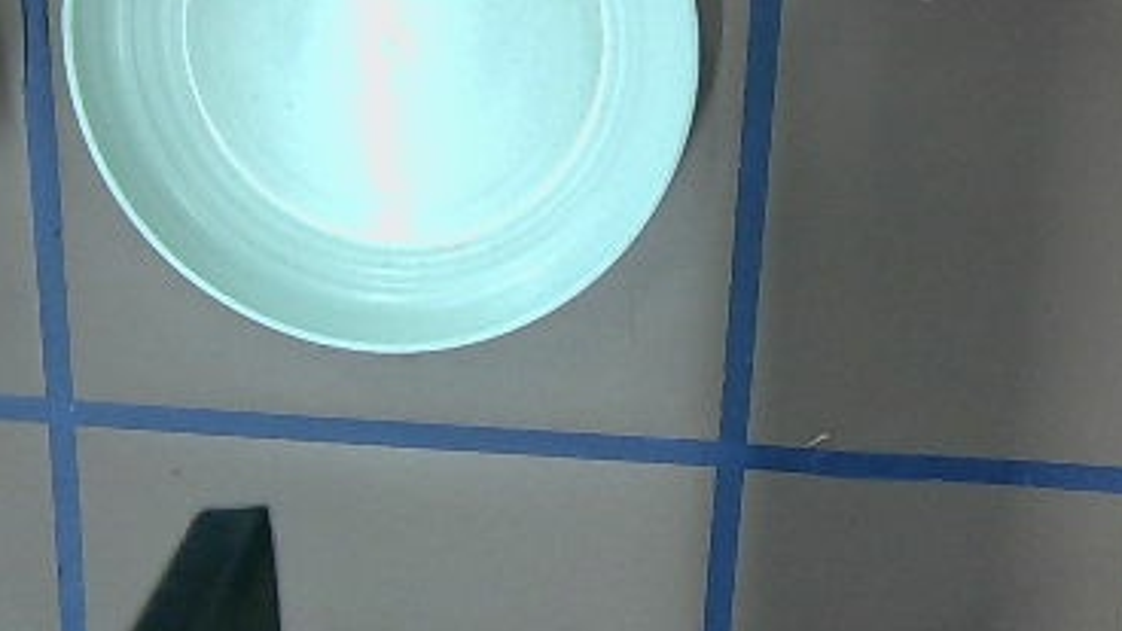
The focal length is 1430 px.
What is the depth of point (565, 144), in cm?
46.0
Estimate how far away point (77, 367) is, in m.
0.502
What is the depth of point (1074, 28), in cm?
44.8
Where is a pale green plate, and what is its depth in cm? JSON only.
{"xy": [382, 22], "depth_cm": 45.5}
